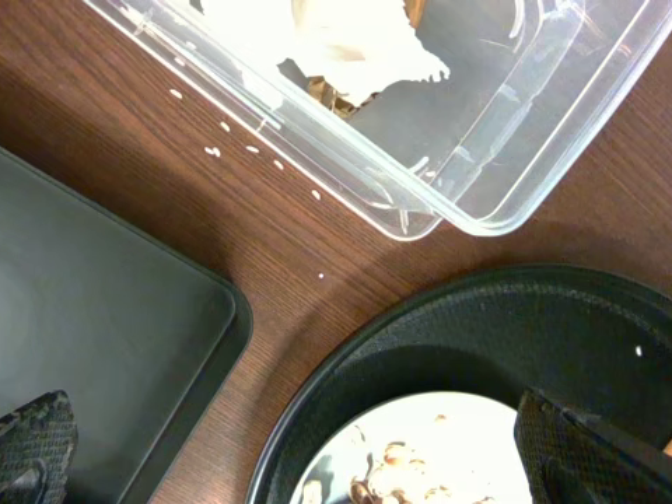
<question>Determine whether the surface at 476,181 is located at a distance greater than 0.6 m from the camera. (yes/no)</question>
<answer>no</answer>
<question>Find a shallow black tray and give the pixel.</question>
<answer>4,280</answer>
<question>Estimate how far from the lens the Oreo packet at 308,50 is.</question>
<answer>I can't tell, because I don't see any Oreo packet.</answer>
